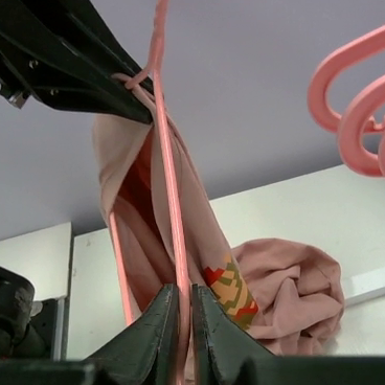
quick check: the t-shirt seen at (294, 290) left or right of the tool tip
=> Right!
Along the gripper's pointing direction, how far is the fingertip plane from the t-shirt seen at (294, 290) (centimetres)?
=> 19.2 centimetres forward.
